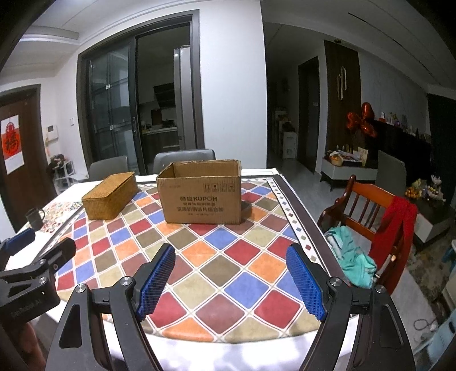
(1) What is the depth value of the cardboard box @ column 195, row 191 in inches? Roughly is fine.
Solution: 18
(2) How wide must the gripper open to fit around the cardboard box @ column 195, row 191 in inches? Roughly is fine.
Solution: 9
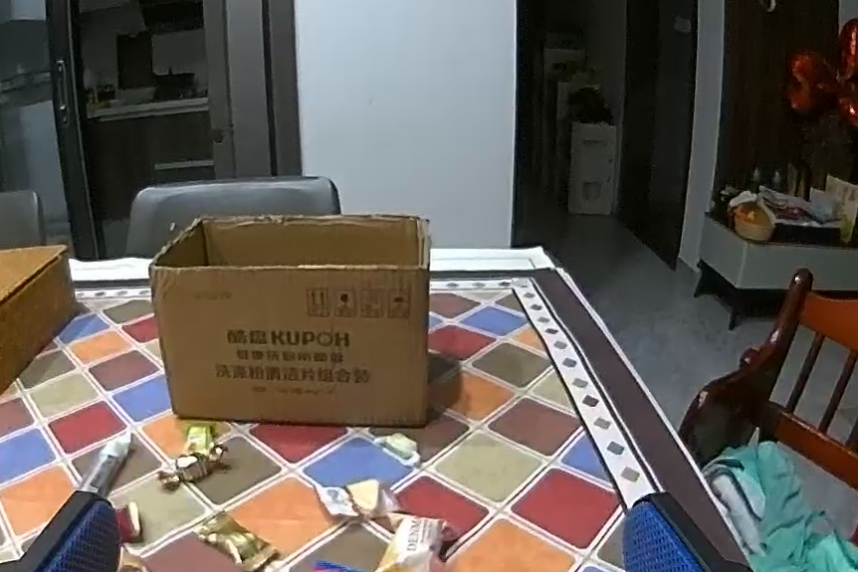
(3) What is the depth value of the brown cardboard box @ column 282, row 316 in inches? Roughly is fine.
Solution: 19
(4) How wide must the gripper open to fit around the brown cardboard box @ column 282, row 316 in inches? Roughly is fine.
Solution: 9
